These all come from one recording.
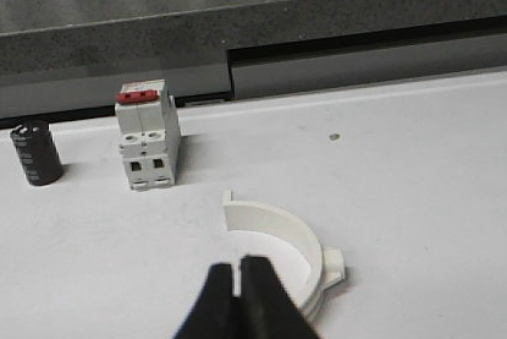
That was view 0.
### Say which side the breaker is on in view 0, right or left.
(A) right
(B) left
(B) left

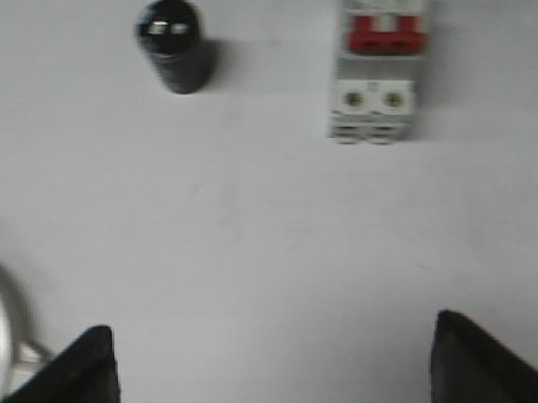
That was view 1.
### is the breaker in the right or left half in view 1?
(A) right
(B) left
(A) right

